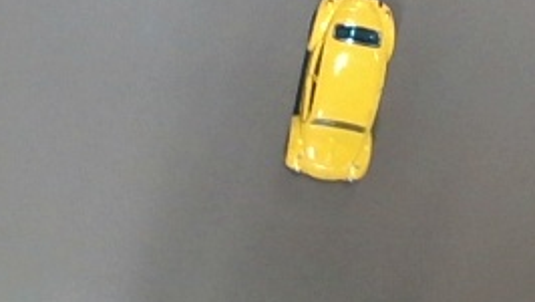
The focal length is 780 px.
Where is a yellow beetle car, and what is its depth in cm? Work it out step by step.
Position in the image: (350, 37)
Opposite edges: (299, 78), (380, 94)
Span in the image = √((380 - 299)² + (94 - 78)²) = 83 px
True span ≈ 4.6 cm
Distance from the camera = focal length × true span / span in the image = 780 × 4.6 / 83 = 43.2 cm
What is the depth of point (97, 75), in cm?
43.8
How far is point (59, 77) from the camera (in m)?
0.436
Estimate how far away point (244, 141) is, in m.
0.453
